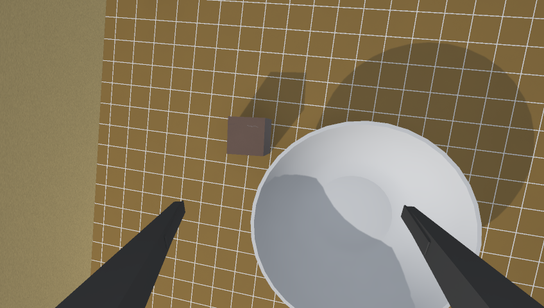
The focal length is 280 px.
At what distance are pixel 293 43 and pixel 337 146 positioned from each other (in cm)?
11.3

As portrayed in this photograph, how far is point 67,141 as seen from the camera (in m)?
1.402

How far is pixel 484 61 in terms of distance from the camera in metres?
0.249

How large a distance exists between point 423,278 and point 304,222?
0.114 meters

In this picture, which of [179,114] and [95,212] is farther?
[95,212]

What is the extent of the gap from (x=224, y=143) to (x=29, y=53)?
168.1 cm

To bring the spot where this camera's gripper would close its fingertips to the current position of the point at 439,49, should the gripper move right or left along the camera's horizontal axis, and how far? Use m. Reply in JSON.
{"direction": "right", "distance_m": 0.144}

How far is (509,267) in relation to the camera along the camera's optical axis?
0.851 ft

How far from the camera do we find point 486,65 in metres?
0.249

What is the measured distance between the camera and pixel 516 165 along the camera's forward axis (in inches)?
9.89

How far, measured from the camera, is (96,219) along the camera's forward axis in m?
0.330

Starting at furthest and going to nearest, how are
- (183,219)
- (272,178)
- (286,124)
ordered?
(183,219)
(286,124)
(272,178)

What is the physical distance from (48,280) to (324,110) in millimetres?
1895

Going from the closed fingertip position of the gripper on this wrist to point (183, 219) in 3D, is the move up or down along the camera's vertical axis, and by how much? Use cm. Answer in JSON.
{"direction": "down", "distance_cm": 4.8}

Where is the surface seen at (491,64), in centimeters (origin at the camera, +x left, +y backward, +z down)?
(-19.6, -24.8, -8.0)

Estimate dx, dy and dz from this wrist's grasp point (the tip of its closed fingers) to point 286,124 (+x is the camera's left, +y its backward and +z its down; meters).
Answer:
(-0.005, -0.153, -0.056)

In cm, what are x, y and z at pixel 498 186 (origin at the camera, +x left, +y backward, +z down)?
(-20.9, -25.5, 3.0)

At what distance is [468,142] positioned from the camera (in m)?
0.256

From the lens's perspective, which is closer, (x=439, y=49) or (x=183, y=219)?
(x=439, y=49)

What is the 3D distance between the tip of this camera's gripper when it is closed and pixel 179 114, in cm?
21.5

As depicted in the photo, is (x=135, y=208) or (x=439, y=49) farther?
(x=135, y=208)

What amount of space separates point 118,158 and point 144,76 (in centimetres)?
9.8

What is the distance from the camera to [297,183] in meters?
0.271

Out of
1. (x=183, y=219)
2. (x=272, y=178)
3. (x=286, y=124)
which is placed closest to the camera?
(x=272, y=178)

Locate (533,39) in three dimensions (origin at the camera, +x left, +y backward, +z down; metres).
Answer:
(-0.227, -0.241, -0.100)

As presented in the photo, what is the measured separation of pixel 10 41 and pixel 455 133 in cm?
196.9

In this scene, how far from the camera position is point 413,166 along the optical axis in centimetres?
24.1
